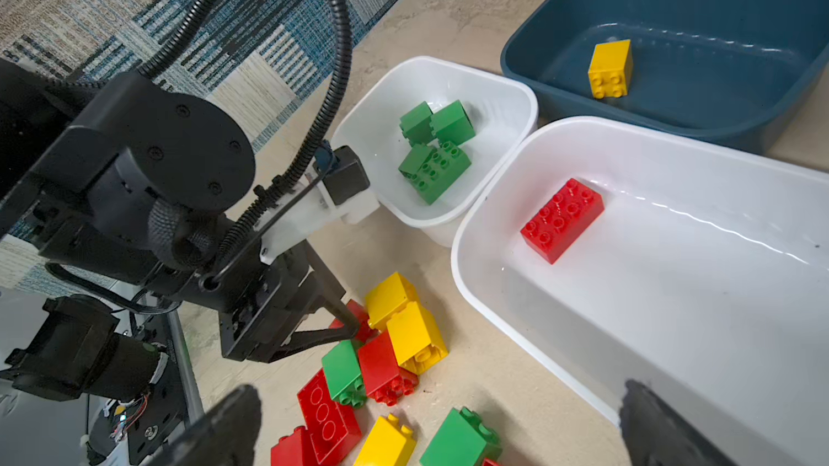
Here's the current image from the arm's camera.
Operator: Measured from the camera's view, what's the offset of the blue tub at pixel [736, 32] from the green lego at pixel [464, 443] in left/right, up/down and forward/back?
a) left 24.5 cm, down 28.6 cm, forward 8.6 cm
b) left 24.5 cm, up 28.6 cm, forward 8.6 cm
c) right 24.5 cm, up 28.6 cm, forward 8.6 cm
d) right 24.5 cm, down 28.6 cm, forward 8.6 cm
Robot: c
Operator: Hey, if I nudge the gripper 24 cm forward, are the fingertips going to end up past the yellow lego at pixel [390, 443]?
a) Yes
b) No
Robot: a
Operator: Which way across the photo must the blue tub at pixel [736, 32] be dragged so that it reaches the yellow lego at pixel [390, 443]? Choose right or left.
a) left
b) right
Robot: a
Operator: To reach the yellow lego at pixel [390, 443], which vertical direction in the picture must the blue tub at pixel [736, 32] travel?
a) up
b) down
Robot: b
